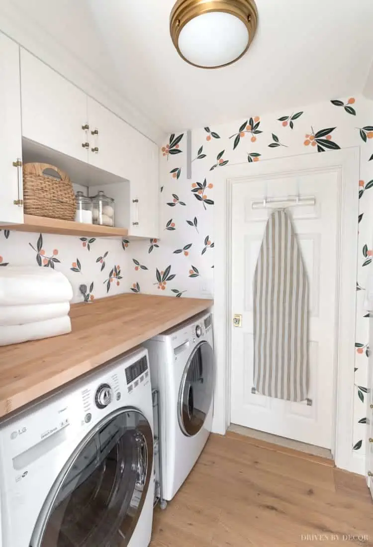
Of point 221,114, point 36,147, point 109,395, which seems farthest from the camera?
point 221,114

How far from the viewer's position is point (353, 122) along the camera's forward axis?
1654 mm

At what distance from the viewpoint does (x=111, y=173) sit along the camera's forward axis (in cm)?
165

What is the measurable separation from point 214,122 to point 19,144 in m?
1.36

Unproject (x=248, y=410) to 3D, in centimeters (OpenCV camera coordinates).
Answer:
(48, 105, 211)

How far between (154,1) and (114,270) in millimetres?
1646

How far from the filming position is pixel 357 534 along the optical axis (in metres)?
1.31

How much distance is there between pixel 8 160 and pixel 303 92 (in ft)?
5.28

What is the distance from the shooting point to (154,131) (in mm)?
2051

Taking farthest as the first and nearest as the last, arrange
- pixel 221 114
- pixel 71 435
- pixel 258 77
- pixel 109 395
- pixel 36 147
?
pixel 221 114 → pixel 258 77 → pixel 36 147 → pixel 109 395 → pixel 71 435

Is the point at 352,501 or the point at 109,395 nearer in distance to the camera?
the point at 109,395

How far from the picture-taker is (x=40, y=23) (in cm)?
112

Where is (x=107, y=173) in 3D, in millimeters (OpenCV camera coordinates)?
(-470, -598, 1641)

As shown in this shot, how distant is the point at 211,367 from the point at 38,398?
1.36 m

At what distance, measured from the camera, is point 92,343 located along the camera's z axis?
3.44ft

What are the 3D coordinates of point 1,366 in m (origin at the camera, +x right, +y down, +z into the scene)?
(-0.57, 0.29, 0.85)

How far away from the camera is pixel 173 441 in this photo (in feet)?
4.59

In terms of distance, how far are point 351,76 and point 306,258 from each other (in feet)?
3.39

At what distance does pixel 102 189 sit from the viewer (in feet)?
6.40

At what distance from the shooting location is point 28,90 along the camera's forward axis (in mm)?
1145

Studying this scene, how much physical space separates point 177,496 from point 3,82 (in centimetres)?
212

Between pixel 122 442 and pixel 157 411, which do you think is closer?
pixel 122 442

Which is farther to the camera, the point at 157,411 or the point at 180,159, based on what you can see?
the point at 180,159
